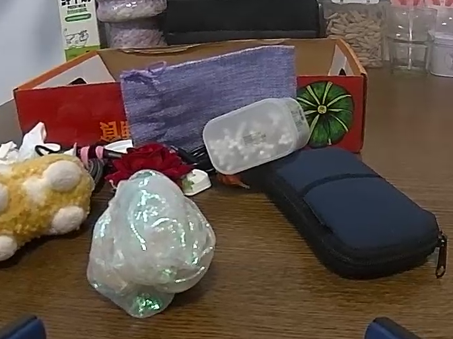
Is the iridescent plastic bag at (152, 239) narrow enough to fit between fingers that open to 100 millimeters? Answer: Yes.
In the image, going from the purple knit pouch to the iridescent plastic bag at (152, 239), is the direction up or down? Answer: down
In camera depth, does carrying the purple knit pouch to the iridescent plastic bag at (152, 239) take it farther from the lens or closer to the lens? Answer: closer
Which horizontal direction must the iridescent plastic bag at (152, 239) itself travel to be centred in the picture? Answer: right
